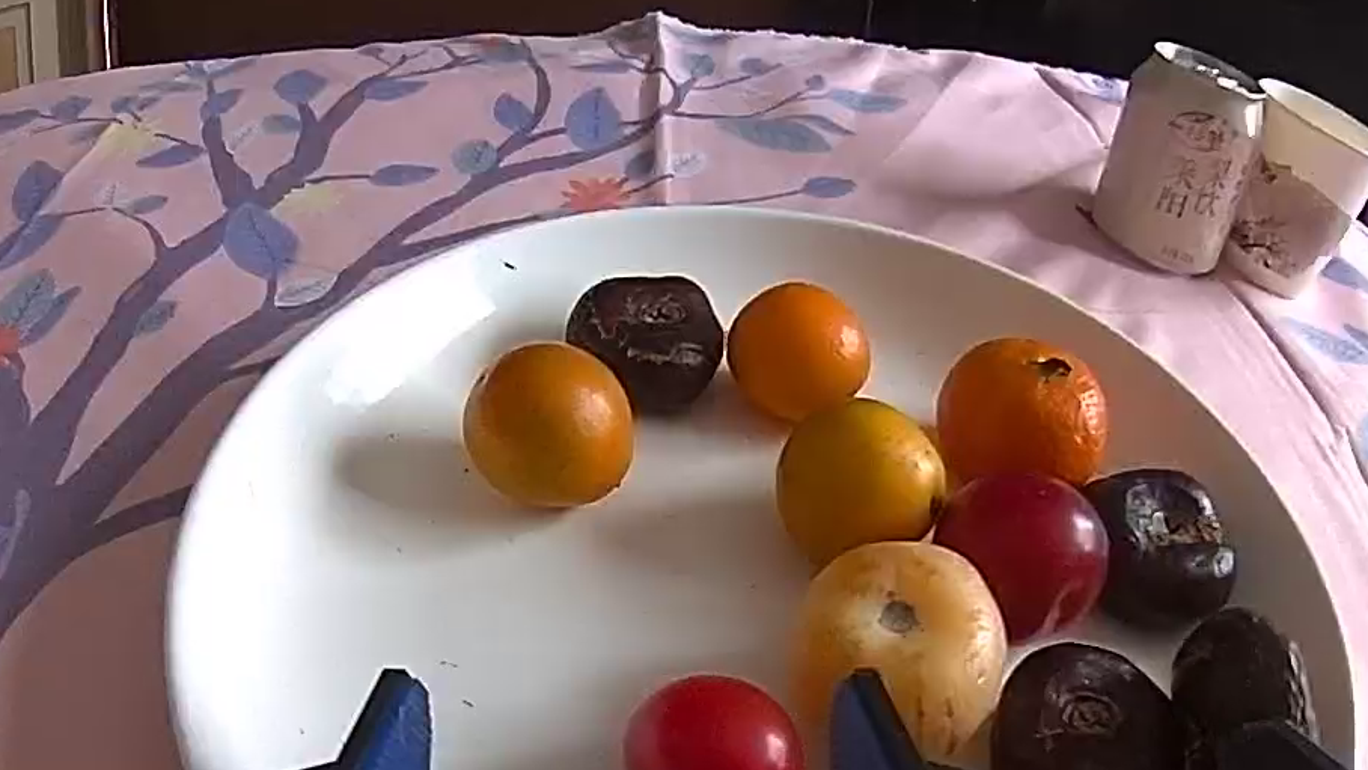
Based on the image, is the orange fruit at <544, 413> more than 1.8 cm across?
yes

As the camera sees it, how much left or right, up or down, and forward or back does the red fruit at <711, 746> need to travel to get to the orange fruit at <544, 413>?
3.1 cm left, then 5.7 cm up, then 5.0 cm forward

